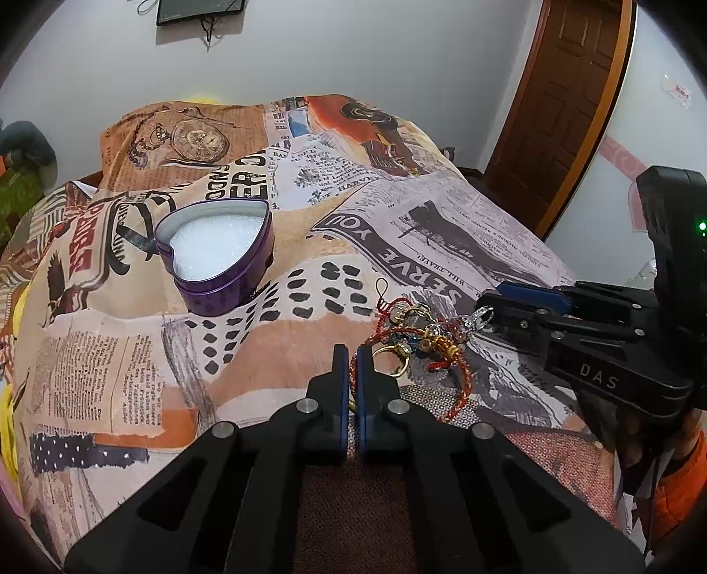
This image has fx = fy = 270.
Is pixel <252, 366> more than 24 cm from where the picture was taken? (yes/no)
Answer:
no
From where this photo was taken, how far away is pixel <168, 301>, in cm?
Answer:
Somewhere near 17.3 cm.
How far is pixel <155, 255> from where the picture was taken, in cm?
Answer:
20.0 cm from the camera.
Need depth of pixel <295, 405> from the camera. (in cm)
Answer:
Its depth is about 8.0 cm.
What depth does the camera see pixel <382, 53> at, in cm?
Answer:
Somewhere near 107.2 cm.
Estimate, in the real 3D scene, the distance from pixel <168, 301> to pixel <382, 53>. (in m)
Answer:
About 1.587 m apart.
